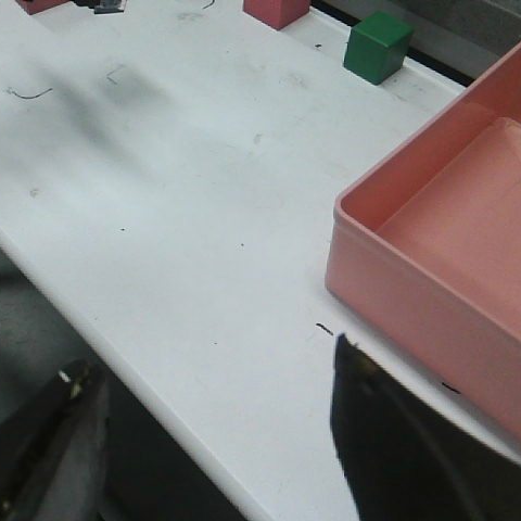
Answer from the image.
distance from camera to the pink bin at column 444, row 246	46 centimetres
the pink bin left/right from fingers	right: 20 centimetres
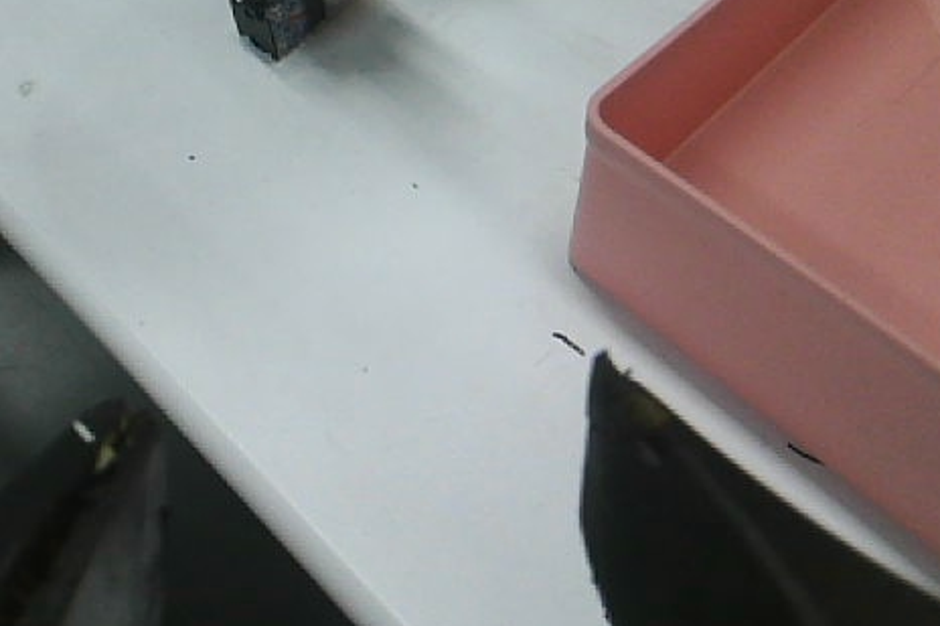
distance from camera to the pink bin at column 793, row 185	46 centimetres
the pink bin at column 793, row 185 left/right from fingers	right: 20 centimetres
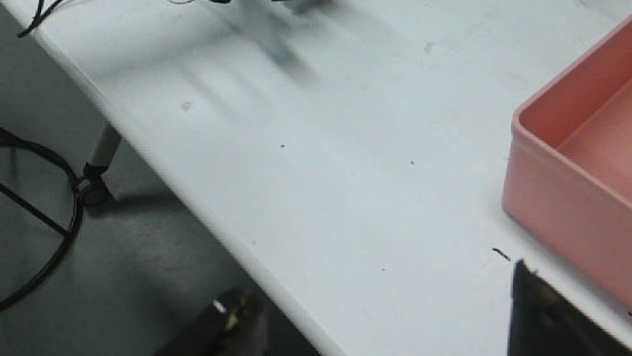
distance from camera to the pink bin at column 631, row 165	46 centimetres
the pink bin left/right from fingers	right: 20 centimetres
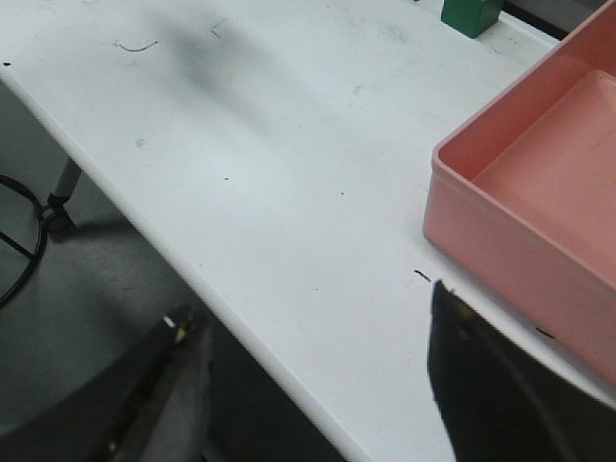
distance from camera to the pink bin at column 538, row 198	46 centimetres
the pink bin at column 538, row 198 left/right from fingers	right: 20 centimetres
